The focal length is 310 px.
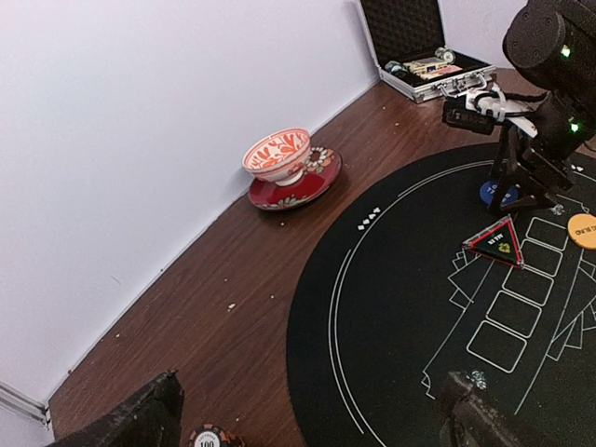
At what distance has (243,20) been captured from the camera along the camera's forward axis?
46.2 centimetres

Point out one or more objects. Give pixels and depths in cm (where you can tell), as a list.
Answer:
- brown worktop (242,307): 36.0 cm
- striped chip (212,438)

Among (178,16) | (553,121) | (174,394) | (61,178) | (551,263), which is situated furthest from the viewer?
(178,16)

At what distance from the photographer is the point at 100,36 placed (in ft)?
1.050

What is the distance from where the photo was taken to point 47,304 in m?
0.370

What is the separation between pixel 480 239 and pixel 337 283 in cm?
16.0

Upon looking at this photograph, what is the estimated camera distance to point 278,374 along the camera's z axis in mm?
281

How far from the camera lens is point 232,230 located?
0.480 metres

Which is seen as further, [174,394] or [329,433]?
[329,433]

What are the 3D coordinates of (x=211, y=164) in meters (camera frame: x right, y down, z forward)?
(-0.164, -0.119, 0.516)

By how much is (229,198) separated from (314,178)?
0.554ft

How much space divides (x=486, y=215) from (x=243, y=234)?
33.3 cm

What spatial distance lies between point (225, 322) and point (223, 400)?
0.321 feet

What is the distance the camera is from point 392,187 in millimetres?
407

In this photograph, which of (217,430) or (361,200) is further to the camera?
(361,200)

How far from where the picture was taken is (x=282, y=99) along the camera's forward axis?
22.51 inches

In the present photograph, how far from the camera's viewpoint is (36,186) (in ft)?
1.066

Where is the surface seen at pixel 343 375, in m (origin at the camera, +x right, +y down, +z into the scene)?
(0.032, 0.126, 0.256)
